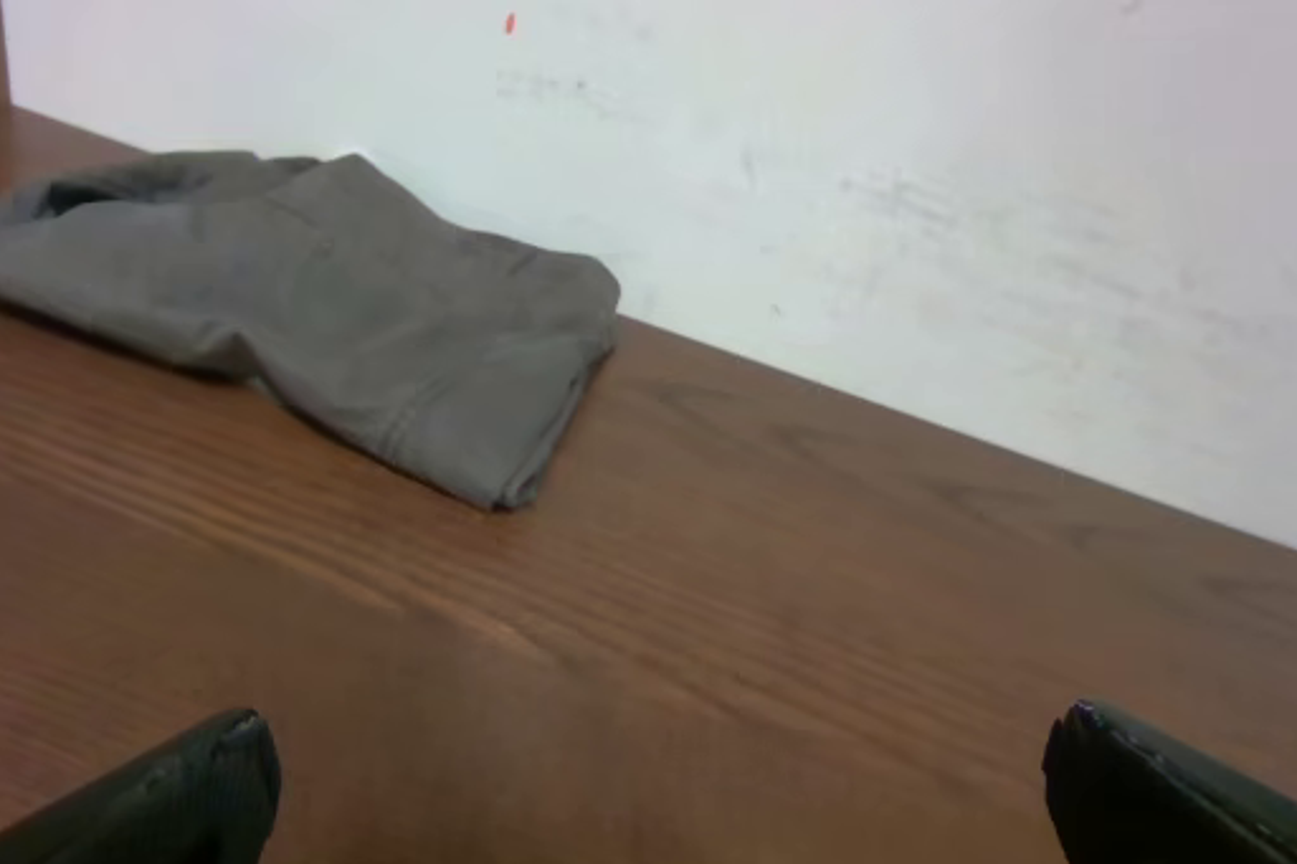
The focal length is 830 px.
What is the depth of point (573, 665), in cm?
32.1
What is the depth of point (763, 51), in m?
0.509
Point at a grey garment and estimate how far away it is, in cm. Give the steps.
Pixel: (257, 267)
Edge pixels: (64, 177), (576, 399)
Size in the image = √((576 − 64)² + (399 − 177)²) = 558 px
Real size ≈ 30.8 cm
Distance = focal length × real size ÷ size in the image = 830 × 30.8 ÷ 558 = 45.8 cm
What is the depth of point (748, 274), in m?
0.584
